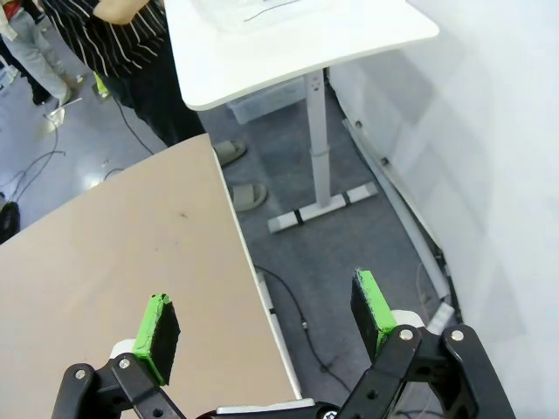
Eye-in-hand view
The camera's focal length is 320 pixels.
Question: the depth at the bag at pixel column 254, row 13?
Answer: Depth: 0.712 metres.

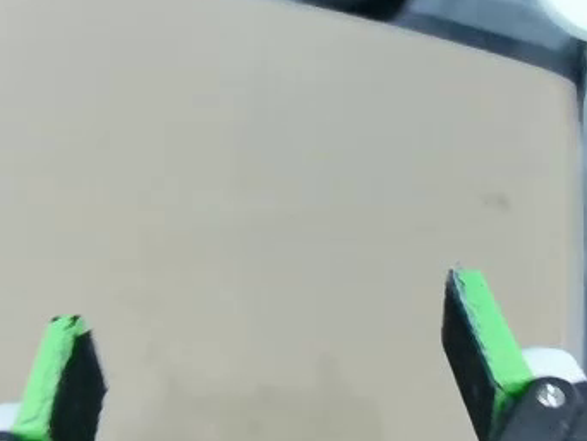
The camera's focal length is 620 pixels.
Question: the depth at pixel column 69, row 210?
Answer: Depth: 0.414 metres.

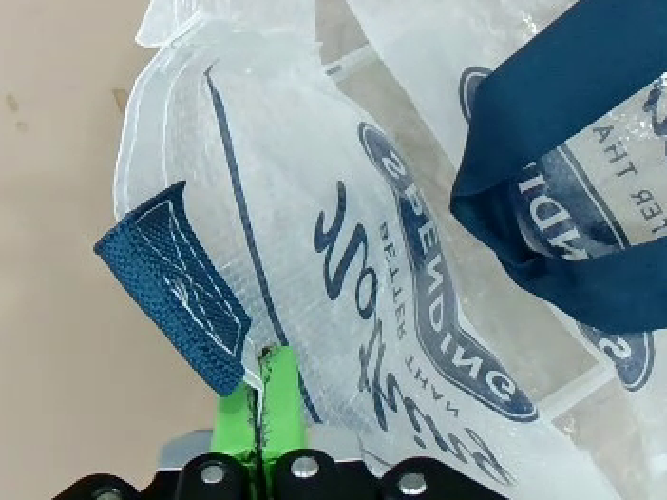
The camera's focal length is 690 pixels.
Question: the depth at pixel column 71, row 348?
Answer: Depth: 0.341 metres.

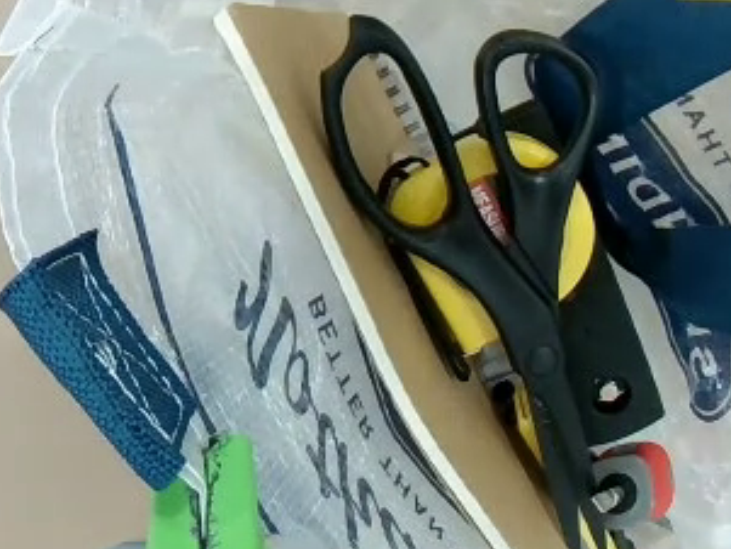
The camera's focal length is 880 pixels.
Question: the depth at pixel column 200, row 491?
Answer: Depth: 0.133 metres.

